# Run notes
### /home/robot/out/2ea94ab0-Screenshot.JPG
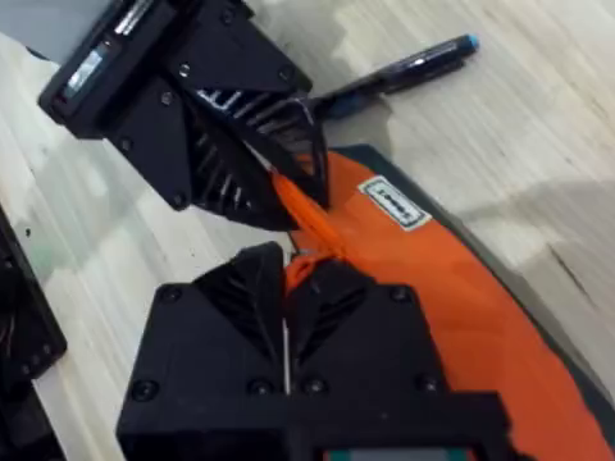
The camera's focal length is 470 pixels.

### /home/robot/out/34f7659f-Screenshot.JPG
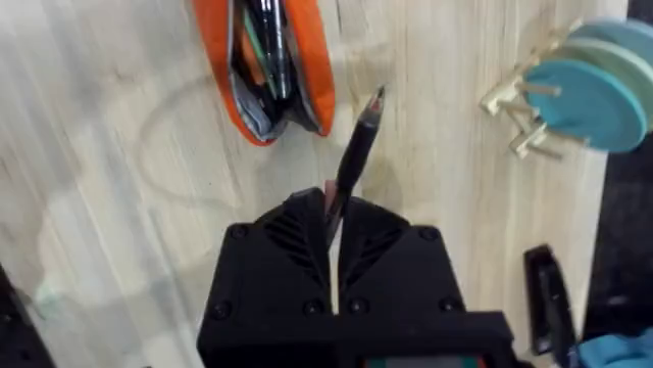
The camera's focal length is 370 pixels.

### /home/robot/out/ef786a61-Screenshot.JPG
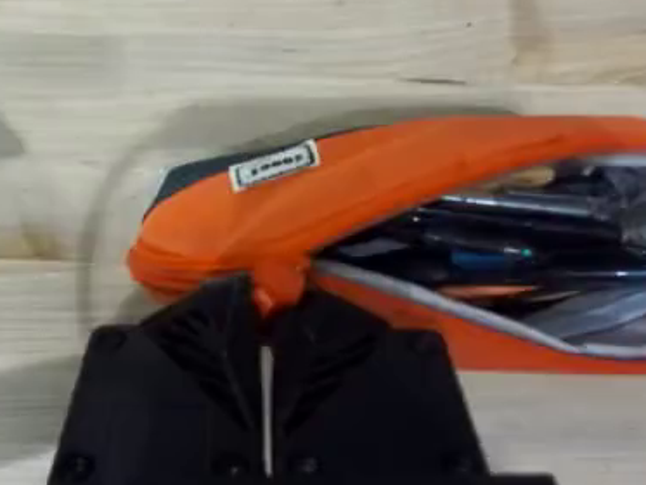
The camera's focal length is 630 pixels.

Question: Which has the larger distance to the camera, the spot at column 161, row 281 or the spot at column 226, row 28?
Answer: the spot at column 226, row 28

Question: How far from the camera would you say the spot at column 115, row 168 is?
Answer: ~291mm

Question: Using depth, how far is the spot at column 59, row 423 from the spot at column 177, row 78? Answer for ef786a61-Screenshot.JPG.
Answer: ~176mm

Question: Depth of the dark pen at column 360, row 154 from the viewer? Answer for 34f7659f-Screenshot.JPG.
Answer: ~185mm

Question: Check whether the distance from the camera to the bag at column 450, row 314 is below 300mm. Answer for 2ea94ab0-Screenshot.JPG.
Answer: yes

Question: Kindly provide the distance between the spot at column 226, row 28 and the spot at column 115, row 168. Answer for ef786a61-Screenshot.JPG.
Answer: ~83mm

